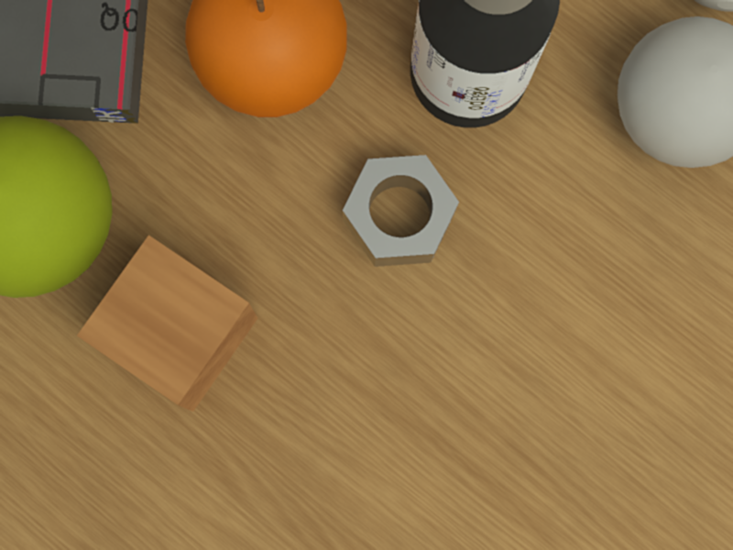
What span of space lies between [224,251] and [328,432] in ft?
0.268

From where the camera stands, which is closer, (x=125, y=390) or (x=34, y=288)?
(x=34, y=288)

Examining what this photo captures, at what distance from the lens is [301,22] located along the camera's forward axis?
460 millimetres

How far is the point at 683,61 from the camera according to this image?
18.05 inches

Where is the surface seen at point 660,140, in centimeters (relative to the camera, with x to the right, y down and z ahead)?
(10.9, -5.0, 47.0)

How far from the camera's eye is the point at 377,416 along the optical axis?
0.491 m

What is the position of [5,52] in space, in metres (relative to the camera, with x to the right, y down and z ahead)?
(-0.140, -0.086, 0.491)

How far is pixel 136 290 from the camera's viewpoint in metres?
0.454

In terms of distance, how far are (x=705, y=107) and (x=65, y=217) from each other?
0.757ft

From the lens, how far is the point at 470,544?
48.4 cm

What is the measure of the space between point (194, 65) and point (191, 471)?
0.154 m

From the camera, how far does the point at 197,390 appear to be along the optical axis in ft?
1.538

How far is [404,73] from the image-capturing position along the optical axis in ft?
1.684

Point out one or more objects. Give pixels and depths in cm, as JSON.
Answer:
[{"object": "nut", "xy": [414, 180], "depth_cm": 48.9}, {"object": "cube", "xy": [169, 324], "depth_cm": 45.2}]

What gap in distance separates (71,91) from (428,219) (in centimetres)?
14.7

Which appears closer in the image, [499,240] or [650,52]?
[650,52]

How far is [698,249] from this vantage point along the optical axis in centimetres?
50.3
